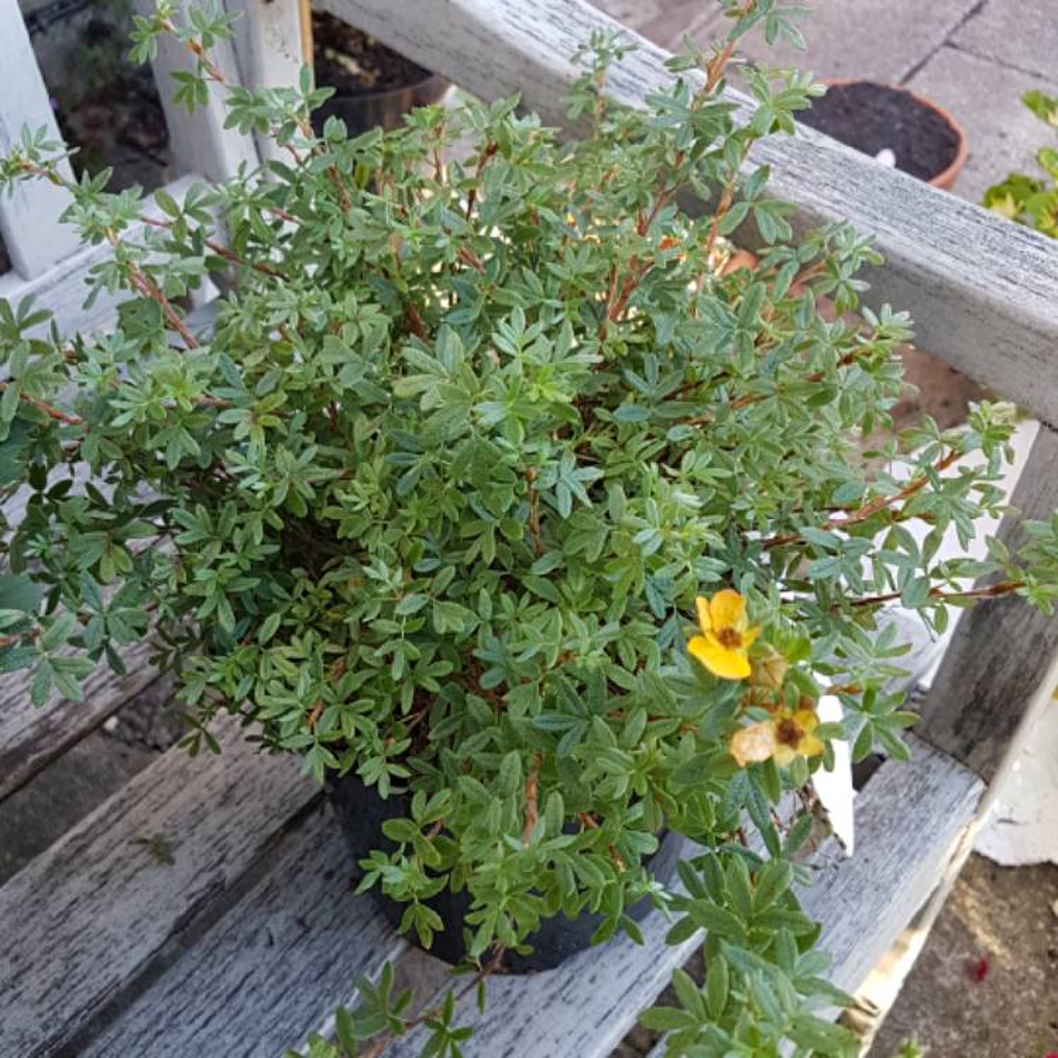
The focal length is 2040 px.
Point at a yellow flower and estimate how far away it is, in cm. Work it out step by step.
Location: (777, 738)
Opposite edges: (730, 749), (818, 724)
Size in the image = √((818 - 730)² + (749 - 724)²) = 91 px
Physical size ≈ 3.7 cm
Distance from the camera = focal length × physical size / size in the image = 2040 × 3.7 / 91 = 82.9 cm
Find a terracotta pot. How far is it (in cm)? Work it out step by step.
Location: (943, 114)
Opposite edges: (827, 78), (965, 164)
Size in the image = √((965 - 827)² + (164 - 78)²) = 163 px
Physical size ≈ 17.1 cm
Distance from the camera = focal length × physical size / size in the image = 2040 × 17.1 / 163 = 214.0 cm
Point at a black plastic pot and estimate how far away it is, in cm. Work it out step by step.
Location: (457, 904)
Opposite edges: (342, 828), (641, 919)
Size in the image = √((641 - 342)² + (919 - 828)²) = 313 px
Physical size ≈ 17.5 cm
Distance from the camera = focal length × physical size / size in the image = 2040 × 17.5 / 313 = 114.1 cm
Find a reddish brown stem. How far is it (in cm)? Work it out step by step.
Location: (871, 505)
Opposite edges: (768, 549), (958, 457)
Size in the image = √((958 - 768)² + (549 - 457)²) = 211 px
Physical size ≈ 10.5 cm
Distance from the camera = focal length × physical size / size in the image = 2040 × 10.5 / 211 = 101.5 cm
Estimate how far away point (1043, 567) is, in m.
0.98
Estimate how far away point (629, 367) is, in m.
1.06
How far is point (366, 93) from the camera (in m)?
2.20
